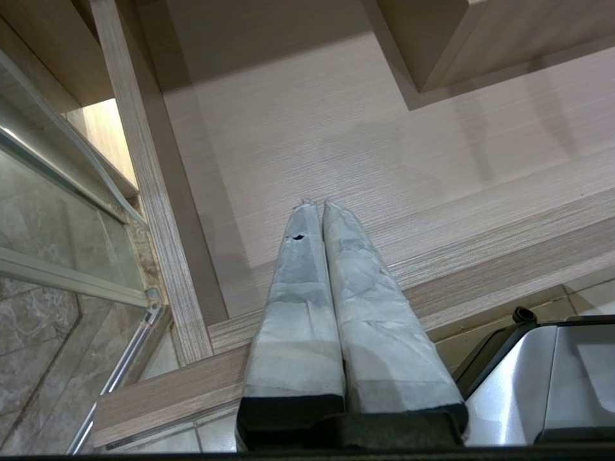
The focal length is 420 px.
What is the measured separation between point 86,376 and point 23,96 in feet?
1.217

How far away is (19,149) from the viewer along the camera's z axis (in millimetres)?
350

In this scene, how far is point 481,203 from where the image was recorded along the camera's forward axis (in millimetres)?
390

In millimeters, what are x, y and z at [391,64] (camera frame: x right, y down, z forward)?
(83, -167, 421)

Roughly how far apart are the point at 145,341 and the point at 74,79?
0.336 m

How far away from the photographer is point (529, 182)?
400 mm

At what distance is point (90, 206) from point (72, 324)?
0.191 meters

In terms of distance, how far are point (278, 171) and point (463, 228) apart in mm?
176

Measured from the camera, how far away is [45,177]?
0.388m

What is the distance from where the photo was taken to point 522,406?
35.1 centimetres

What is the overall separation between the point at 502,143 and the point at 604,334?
192 mm

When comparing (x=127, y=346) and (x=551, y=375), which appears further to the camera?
(x=127, y=346)

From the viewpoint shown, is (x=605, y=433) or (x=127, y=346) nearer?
(x=605, y=433)

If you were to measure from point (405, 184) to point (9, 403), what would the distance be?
57.5cm

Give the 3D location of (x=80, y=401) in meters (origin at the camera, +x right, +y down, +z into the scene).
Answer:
(-0.303, 0.228, 0.518)

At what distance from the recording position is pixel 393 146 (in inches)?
15.71

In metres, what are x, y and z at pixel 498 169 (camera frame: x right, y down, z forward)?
(0.179, -0.057, 0.401)

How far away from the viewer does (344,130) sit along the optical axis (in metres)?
0.400

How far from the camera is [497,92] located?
16.55 inches

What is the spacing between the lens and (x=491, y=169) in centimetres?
40.0
